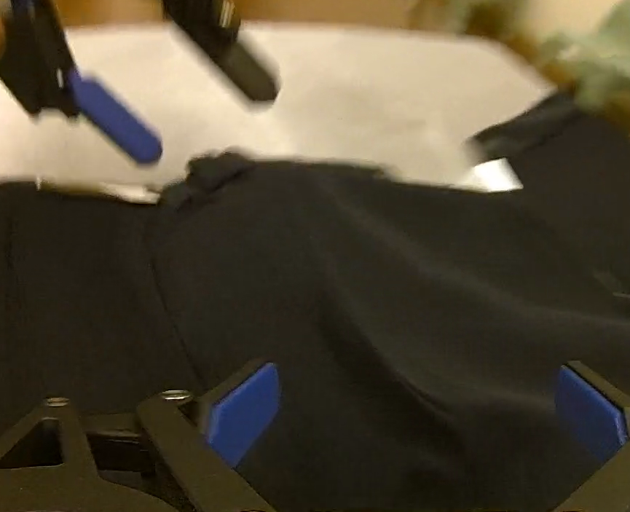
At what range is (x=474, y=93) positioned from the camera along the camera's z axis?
0.538m

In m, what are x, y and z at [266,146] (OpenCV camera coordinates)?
(-0.037, -0.082, 0.403)

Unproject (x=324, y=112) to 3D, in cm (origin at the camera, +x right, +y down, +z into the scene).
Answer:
(0.6, -12.2, 45.4)

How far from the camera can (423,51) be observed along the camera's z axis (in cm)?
60.2

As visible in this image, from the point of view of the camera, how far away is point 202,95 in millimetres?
452

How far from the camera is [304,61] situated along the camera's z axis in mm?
525

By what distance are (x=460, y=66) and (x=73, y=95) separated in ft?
1.702

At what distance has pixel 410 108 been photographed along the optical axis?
483 mm

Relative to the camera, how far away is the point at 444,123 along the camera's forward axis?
1.557 ft

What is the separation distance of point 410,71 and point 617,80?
1.166m

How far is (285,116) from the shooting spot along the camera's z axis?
440 millimetres

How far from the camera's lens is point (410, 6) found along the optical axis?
7.322ft

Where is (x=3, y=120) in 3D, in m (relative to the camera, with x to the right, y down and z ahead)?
(-0.263, -0.108, 0.386)

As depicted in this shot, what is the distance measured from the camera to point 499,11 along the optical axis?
206.9cm
